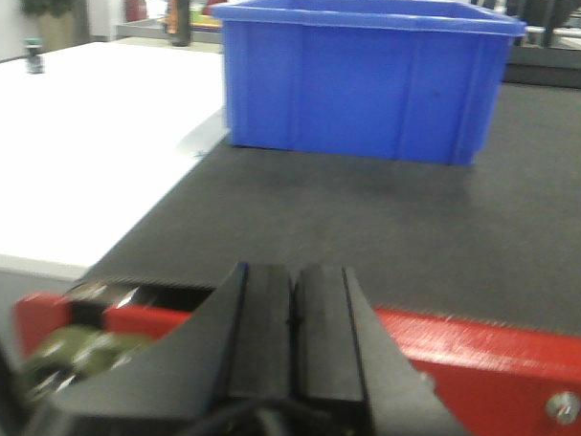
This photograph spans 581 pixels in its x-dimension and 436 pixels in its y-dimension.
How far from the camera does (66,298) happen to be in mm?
328

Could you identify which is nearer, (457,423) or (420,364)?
(457,423)

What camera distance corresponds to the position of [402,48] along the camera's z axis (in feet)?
1.77

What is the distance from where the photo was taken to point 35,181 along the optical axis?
0.58 metres

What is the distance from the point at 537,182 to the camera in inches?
22.36

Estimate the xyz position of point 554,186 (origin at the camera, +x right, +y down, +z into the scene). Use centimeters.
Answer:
(30.6, -3.7, 55.8)

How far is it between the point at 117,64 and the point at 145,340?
110.5 centimetres

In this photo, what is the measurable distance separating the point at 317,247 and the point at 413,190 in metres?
0.17

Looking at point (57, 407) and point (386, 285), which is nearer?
point (57, 407)

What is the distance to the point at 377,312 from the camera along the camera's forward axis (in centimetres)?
31.2

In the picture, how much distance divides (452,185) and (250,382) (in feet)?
1.69

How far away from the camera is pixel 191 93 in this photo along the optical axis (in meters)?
0.97

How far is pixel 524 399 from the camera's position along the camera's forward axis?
294 millimetres

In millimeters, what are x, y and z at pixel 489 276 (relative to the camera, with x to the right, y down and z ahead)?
(158, 47, 384)

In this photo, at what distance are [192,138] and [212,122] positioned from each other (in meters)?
0.10

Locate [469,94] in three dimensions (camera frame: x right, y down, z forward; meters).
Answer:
(0.210, -0.146, 0.558)

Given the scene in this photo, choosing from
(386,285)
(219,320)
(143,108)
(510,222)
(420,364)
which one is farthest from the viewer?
(143,108)

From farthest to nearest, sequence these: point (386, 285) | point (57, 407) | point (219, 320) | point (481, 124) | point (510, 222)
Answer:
point (481, 124) > point (510, 222) > point (386, 285) > point (219, 320) > point (57, 407)

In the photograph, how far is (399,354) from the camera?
86mm

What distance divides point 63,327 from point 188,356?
290mm

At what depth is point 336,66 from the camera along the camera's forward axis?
55.8cm

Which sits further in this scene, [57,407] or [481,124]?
[481,124]

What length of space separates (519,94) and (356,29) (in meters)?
0.63
